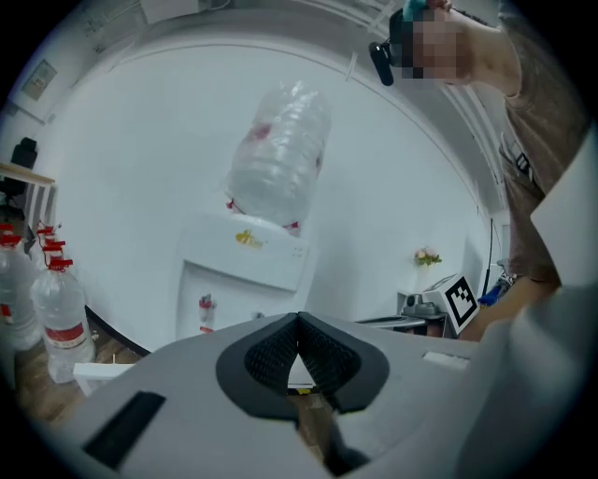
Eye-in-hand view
The range from the camera to the surface at (380, 307) is 702 mm.
Between the surface at (277, 298) and the surface at (244, 262), the object deeper in the scene is the surface at (277, 298).
The estimated depth of the surface at (420, 160) from the camera is 815 mm.
Looking at the surface at (259, 211) and the surface at (382, 205), the camera sits closer to the surface at (259, 211).
In camera coordinates, the surface at (338, 300) has a depth of 634 mm.
